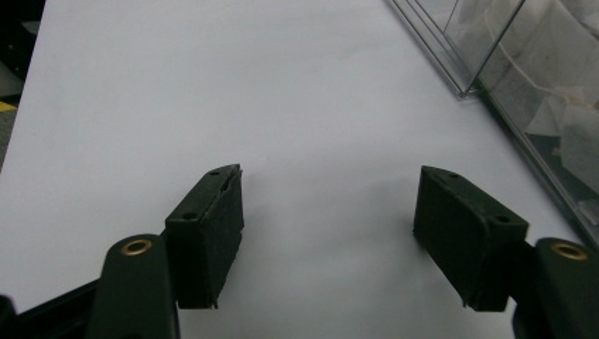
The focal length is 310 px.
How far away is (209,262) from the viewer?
68 millimetres

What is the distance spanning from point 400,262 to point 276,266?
4.2 cm

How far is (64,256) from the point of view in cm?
10.6

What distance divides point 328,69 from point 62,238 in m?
0.130

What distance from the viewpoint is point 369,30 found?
164mm

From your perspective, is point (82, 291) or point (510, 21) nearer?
point (82, 291)

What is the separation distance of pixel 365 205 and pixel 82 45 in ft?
0.553

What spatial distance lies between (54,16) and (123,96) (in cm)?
8.7

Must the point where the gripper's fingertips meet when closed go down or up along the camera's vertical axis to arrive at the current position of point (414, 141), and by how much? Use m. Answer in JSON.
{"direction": "up", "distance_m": 0.019}

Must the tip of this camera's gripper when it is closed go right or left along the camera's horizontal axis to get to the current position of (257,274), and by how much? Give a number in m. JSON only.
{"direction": "left", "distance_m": 0.024}

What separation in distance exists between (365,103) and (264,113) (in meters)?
0.045

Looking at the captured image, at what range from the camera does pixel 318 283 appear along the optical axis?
0.330 feet

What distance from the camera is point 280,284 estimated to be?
100mm

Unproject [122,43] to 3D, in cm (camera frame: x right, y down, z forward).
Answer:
(-9.5, -6.8, 16.3)

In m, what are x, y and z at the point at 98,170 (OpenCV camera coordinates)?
(-0.082, 0.000, 0.124)

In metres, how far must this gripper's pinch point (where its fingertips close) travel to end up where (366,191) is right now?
0.016

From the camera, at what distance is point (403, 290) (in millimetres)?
99

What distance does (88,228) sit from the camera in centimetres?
11.1

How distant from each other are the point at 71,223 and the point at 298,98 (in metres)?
0.103

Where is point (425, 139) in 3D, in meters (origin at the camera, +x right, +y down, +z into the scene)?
(0.053, -0.013, 0.128)

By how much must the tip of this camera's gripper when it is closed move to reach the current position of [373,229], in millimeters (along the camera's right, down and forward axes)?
(17, 14, -4)

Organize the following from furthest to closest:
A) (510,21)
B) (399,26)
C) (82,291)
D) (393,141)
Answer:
1. (399,26)
2. (393,141)
3. (510,21)
4. (82,291)

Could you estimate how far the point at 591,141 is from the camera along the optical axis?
93mm

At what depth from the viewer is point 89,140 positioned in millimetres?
131

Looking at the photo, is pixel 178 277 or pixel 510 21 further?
pixel 510 21

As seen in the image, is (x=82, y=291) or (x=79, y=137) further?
(x=79, y=137)

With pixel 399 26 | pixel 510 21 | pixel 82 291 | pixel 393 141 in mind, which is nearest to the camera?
pixel 82 291
